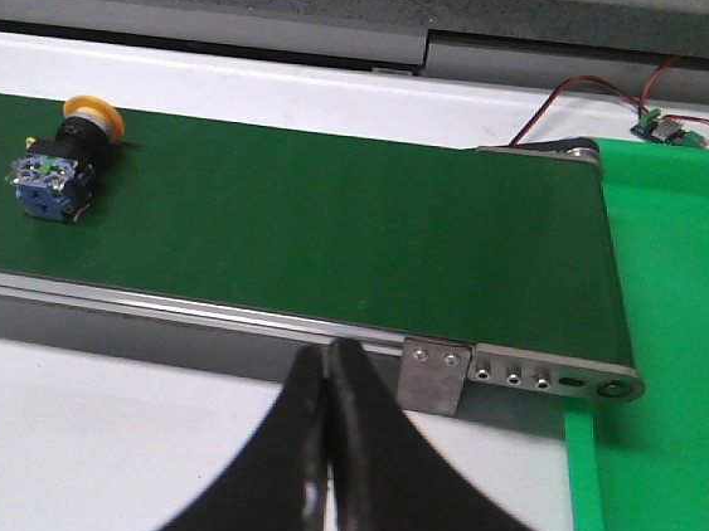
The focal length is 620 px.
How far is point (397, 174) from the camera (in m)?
0.387
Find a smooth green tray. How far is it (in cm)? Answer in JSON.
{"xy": [659, 456], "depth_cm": 33.3}
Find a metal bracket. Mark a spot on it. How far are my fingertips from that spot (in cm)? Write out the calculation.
Where the fingertips would meet: at (339, 392), depth ≈ 11.7 cm
Metal bracket: at (435, 365), depth ≈ 31.5 cm
Ahead = object depth − fingertip depth = 31.5 − 11.7 = 19.8 cm
Right of the fingertips ≈ 5.4 cm
Down from the fingertips ≈ 4.1 cm
Total distance = √(ahead² + right² + down²) = √(19.8² + 5.4² + 4.1²) = 20.9 cm
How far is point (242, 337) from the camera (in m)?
0.334
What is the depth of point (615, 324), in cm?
31.2
